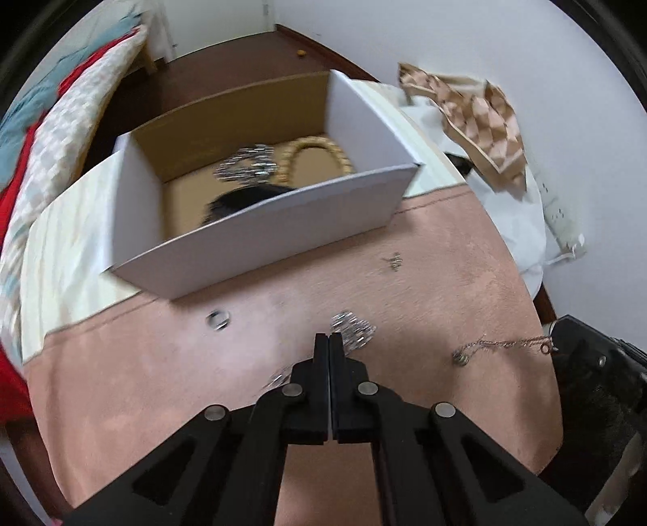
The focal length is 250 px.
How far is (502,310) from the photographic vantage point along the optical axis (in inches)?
6.79

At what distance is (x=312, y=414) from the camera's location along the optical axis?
2.71 inches

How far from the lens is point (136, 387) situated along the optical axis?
0.431 ft

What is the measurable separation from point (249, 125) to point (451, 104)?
2.381 ft

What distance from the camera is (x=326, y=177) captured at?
19.6cm

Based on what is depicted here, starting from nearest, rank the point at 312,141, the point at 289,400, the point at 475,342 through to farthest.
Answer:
the point at 289,400, the point at 475,342, the point at 312,141

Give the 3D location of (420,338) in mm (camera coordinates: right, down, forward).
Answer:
(67, 45, 161)

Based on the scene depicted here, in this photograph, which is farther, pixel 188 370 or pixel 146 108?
pixel 146 108

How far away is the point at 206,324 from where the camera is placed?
15.3 cm

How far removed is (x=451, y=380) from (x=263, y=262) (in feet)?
0.521

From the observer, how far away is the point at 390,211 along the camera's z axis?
165 mm

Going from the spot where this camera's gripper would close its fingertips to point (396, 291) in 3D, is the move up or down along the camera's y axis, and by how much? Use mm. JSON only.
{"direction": "up", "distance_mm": 22}

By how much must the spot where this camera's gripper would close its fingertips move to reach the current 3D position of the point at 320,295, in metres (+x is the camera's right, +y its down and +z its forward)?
(-0.003, -0.020, 0.036)

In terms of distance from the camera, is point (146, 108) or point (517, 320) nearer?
point (517, 320)

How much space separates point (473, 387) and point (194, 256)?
20.8cm

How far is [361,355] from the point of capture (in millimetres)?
155

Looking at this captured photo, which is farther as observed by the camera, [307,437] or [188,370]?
[188,370]

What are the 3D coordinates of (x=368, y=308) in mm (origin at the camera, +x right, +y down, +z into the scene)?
(29, 23, 166)

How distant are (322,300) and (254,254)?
0.054m

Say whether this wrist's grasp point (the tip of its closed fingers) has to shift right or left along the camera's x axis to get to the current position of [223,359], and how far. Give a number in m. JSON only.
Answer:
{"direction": "left", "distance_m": 0.066}

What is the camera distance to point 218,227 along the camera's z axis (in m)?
0.104

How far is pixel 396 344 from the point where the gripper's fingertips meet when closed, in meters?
0.058

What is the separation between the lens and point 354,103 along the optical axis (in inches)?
5.79

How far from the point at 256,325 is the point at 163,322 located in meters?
0.073

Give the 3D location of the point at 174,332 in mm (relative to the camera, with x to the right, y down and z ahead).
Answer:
(-106, 41, 149)

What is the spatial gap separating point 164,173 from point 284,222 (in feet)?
0.484

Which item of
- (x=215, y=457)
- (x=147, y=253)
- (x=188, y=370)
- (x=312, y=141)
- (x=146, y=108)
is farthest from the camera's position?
(x=146, y=108)
